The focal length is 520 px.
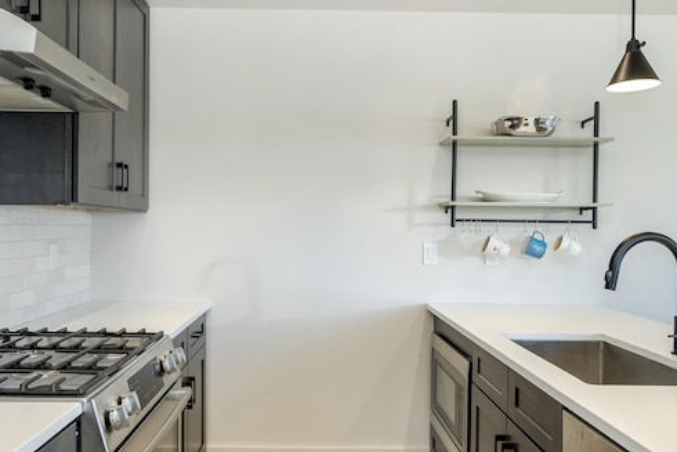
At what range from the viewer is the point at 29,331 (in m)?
1.84

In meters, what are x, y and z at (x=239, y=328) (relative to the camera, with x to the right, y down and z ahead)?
(-0.53, 0.54, 2.71)

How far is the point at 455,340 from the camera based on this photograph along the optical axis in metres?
2.39

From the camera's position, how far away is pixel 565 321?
230 cm

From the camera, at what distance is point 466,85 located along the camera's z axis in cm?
280

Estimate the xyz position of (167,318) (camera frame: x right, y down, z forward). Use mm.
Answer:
(-740, 401, 2195)

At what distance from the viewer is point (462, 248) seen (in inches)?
109

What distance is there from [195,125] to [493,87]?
1.60 meters

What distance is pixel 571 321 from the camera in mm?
2301

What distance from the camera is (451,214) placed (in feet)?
9.04

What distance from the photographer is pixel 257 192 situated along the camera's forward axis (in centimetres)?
273

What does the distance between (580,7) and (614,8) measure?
0.17m

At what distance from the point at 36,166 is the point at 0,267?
442 mm

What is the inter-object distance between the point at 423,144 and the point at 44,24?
5.97 ft

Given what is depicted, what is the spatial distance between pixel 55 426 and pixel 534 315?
2.06 metres

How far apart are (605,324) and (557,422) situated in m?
1.08

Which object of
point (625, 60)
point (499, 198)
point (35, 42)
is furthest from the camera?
point (499, 198)

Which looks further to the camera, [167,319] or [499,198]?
[499,198]

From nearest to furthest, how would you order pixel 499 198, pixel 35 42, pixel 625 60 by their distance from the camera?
pixel 35 42 → pixel 625 60 → pixel 499 198

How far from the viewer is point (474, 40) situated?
9.20ft

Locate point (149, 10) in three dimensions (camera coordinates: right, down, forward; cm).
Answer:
(-100, -114, 271)

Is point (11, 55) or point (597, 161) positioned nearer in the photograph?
point (11, 55)

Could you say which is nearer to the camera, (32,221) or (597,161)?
(32,221)
